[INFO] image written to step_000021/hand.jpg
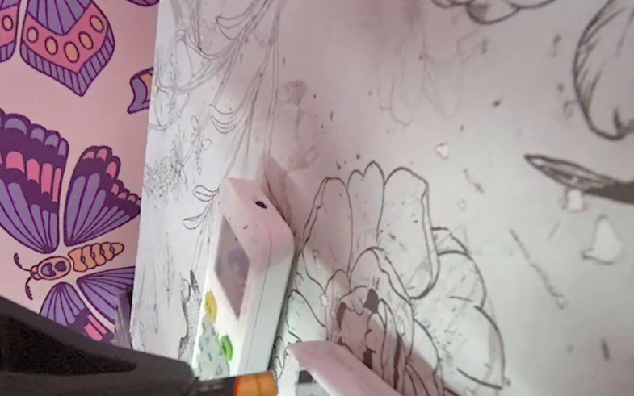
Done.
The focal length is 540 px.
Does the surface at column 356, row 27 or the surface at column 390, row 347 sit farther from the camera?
The surface at column 356, row 27.

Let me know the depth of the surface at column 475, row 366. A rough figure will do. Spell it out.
One hundred twenty-two millimetres.

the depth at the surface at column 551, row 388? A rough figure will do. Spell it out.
One hundred four millimetres.

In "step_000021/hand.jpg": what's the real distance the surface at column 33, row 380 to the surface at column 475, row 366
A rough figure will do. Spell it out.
One hundred three millimetres.

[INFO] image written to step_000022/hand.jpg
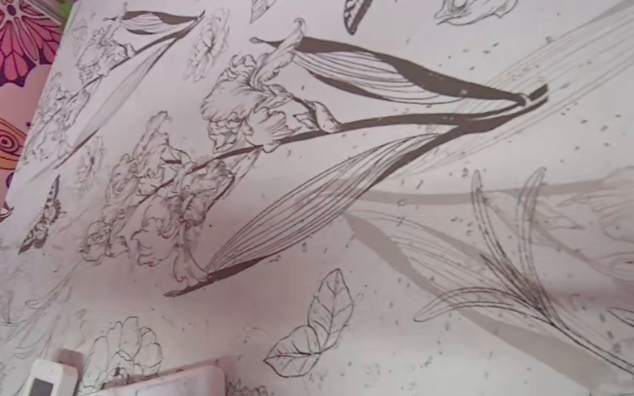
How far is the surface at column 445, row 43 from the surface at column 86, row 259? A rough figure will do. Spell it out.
Three hundred fifty-four millimetres.

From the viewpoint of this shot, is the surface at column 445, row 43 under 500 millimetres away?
Yep.

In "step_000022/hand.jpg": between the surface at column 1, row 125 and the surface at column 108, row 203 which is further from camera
The surface at column 1, row 125.

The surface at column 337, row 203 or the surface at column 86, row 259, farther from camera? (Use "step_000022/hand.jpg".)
The surface at column 86, row 259.

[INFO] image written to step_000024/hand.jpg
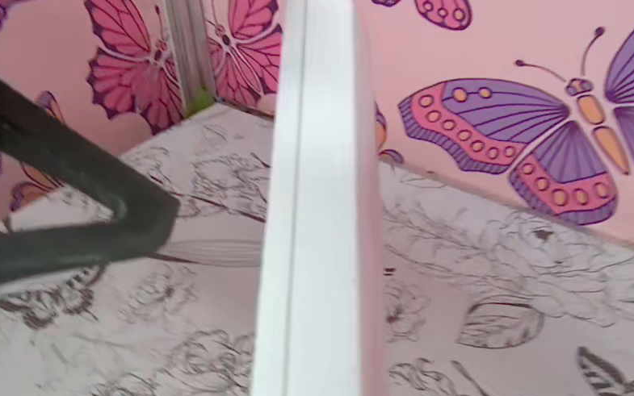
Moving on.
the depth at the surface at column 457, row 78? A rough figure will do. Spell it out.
Five hundred fifteen millimetres.

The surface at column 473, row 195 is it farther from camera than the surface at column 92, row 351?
Yep.

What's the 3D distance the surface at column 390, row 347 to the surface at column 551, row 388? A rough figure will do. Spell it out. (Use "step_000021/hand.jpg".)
Fifty-four millimetres.

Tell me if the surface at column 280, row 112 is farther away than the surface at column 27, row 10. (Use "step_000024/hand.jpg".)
Nope.

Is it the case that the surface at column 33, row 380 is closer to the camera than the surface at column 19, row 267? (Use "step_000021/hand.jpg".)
Yep.

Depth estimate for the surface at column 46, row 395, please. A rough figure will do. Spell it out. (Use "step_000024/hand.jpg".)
Three hundred fifty millimetres.

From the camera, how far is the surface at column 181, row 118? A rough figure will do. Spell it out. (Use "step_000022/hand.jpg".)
Four hundred sixty-four millimetres.

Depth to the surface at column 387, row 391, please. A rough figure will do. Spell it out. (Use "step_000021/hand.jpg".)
One hundred forty millimetres.

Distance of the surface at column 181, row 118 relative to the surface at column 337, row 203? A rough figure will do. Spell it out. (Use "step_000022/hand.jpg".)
Two hundred seven millimetres.

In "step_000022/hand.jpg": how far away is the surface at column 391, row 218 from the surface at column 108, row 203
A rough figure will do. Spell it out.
Three hundred eight millimetres.

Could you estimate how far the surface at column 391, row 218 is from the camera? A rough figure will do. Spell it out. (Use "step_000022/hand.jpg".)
Two hundred eighty-four millimetres.

